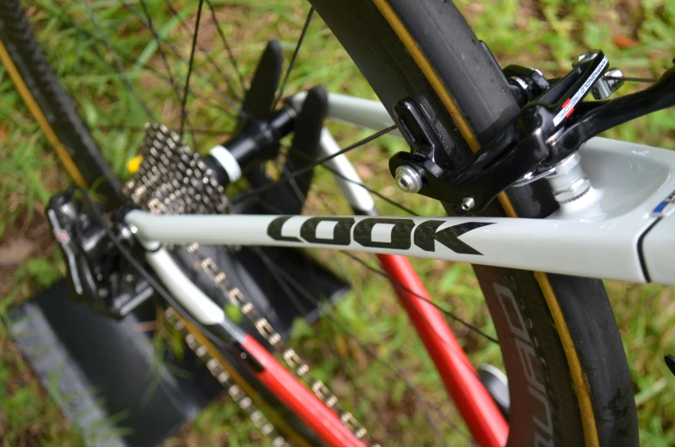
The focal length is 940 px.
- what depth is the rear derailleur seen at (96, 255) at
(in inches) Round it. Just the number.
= 26
